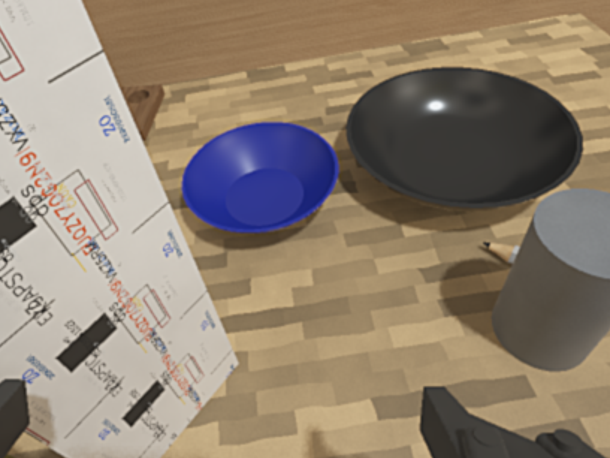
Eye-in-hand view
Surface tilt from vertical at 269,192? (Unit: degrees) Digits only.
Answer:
90
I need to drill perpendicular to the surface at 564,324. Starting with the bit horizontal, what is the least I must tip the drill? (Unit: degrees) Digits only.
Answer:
0
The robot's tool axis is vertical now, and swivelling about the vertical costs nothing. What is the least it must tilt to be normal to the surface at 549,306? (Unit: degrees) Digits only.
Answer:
90
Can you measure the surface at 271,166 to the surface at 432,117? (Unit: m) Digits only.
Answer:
0.119
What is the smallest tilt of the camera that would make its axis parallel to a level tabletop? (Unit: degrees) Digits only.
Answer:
51
